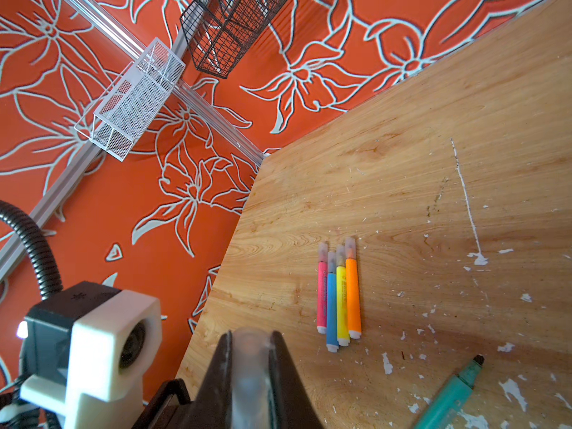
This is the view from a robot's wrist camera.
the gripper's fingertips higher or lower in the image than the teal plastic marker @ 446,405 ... Higher.
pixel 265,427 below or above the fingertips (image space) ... Below.
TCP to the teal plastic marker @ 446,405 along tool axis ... 0.048 meters.
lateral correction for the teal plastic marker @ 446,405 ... Right.
